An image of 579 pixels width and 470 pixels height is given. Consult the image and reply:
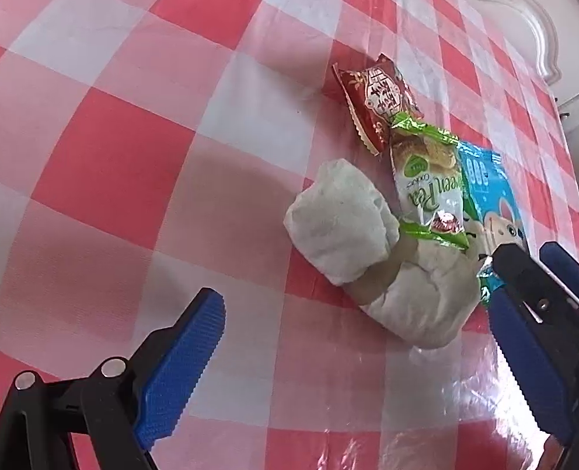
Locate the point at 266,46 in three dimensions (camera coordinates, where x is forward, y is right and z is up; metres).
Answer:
(0.183, -0.017, 0.105)

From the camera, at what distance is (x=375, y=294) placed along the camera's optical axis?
142 mm

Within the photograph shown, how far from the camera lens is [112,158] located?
13.0 cm

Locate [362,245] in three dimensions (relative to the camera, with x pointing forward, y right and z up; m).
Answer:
(0.134, 0.028, -0.004)

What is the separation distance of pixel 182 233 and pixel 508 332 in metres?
0.118

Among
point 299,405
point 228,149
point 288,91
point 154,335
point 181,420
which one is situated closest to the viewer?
point 154,335

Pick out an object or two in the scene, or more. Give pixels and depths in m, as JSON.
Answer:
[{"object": "crumpled white tissue", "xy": [357, 239], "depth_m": 0.133}]

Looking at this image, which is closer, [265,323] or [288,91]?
[265,323]

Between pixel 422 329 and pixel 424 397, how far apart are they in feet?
0.155

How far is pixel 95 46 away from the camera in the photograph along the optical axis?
136mm

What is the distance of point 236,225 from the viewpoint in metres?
0.147

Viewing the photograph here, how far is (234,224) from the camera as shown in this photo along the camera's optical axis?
147mm

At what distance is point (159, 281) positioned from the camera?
127mm

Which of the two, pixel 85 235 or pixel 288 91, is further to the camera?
pixel 288 91

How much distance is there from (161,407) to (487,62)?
436mm

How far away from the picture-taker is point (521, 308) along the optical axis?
0.086 m

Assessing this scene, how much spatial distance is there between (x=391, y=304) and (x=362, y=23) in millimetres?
212

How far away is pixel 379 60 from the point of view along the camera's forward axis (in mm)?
210
